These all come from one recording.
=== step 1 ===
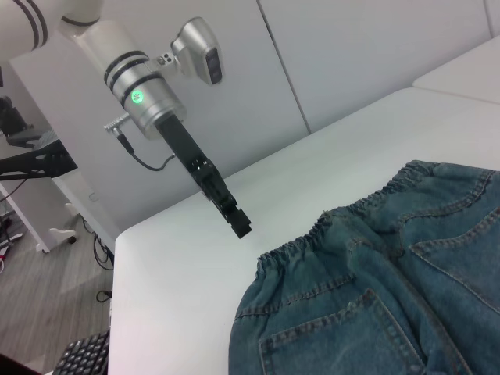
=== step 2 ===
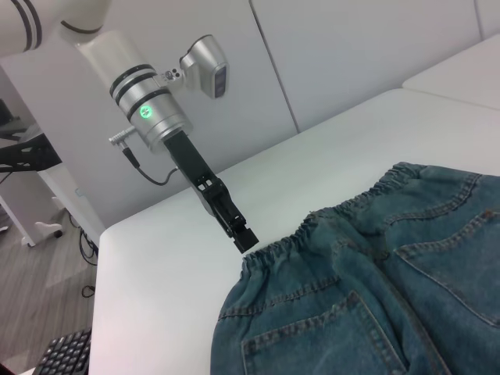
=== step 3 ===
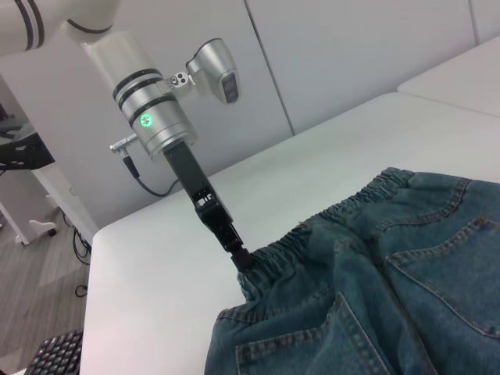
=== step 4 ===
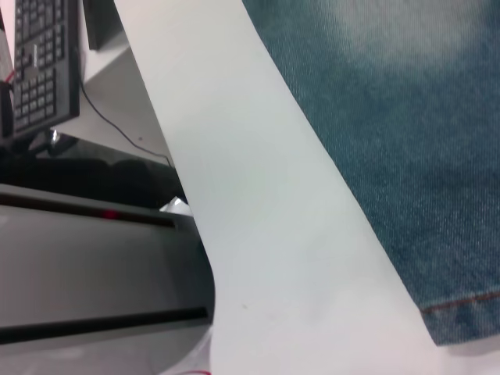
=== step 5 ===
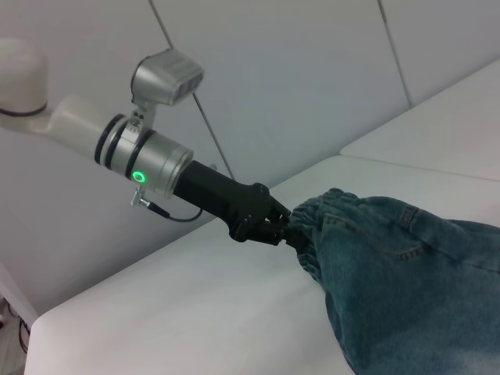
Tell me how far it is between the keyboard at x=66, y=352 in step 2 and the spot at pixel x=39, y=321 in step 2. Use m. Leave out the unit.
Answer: 1.63
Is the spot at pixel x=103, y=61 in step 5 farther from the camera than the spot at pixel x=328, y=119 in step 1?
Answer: nope
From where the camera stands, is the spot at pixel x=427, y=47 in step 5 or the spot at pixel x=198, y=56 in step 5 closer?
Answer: spot at pixel x=198, y=56 in step 5
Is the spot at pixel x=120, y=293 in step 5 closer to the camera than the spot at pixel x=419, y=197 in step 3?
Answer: nope
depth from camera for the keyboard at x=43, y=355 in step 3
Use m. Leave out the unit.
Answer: 0.93
